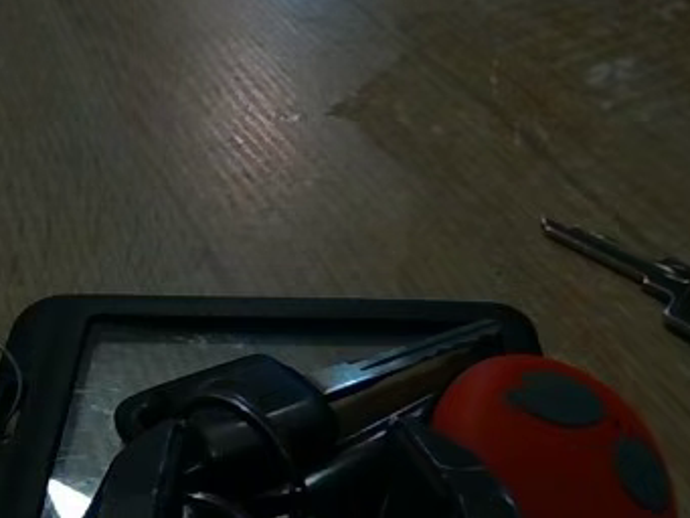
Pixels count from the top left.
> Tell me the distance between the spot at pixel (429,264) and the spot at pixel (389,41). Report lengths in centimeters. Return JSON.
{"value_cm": 12.2}
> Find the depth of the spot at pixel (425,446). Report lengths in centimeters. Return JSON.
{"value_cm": 9.6}
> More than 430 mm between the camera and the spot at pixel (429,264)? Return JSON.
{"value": false}
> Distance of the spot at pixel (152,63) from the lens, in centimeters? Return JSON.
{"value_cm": 27.7}
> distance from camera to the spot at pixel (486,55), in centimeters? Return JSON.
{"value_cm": 29.2}
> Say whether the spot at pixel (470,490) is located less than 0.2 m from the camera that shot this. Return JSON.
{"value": true}
